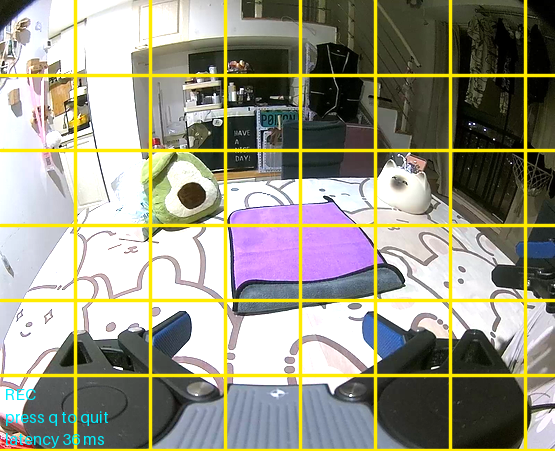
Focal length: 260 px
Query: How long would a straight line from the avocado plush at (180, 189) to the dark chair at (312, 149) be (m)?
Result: A straight line from the avocado plush at (180, 189) to the dark chair at (312, 149) would be 1.013 meters long.
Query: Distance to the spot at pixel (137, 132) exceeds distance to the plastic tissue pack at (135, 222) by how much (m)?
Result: The depth offset of the spot at pixel (137, 132) relative to the plastic tissue pack at (135, 222) is 1.267 meters.
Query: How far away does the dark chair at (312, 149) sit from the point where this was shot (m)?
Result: The estimated depth of the dark chair at (312, 149) from the camera is 1.362 meters.
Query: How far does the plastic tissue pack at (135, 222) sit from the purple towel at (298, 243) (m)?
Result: Straight-line distance, the purple towel at (298, 243) to the plastic tissue pack at (135, 222): 0.357 meters.
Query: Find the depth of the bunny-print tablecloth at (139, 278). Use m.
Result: In camera coordinates, the bunny-print tablecloth at (139, 278) has a depth of 0.440 meters.
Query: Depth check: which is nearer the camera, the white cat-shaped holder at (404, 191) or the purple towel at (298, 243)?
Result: Of the white cat-shaped holder at (404, 191) and the purple towel at (298, 243), the shallower in depth is the purple towel.
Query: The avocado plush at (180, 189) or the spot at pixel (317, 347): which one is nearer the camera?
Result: Looking at the avocado plush at (180, 189) and the spot at pixel (317, 347), the camera sits closer to the spot at pixel (317, 347).
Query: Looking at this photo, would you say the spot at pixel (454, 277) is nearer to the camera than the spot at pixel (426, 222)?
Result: Yes.
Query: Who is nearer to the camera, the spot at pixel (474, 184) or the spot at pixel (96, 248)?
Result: In the comparison between the spot at pixel (474, 184) and the spot at pixel (96, 248), the closer to the camera is the spot at pixel (96, 248).
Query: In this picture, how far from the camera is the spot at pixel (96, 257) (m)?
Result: From where the picture was taken, the spot at pixel (96, 257) is about 0.487 meters away.
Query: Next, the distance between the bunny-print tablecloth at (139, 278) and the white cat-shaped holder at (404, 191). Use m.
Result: Straight-line distance, the bunny-print tablecloth at (139, 278) to the white cat-shaped holder at (404, 191): 0.675 meters.
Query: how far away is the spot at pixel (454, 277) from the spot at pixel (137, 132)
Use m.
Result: The Euclidean distance from the spot at pixel (137, 132) to the spot at pixel (454, 277) measures 2.288 meters.
